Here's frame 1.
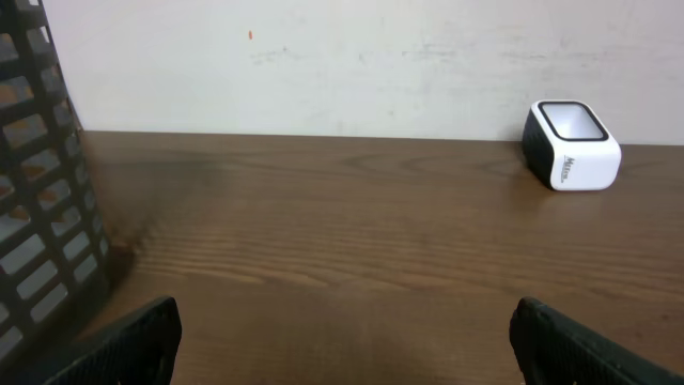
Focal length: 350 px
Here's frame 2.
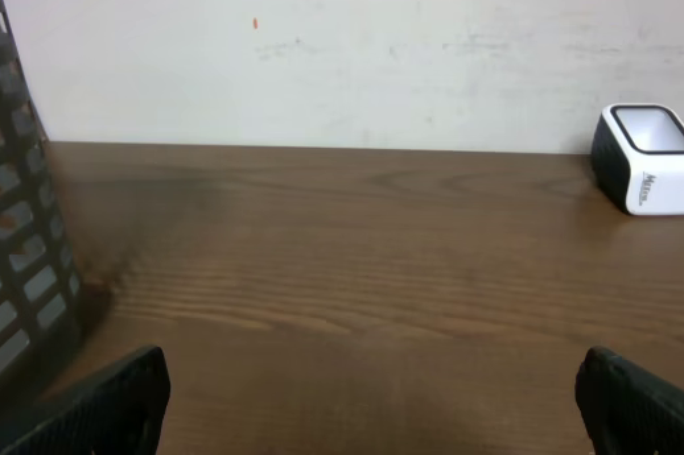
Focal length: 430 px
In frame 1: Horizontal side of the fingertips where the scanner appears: right
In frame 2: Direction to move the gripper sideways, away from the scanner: left.
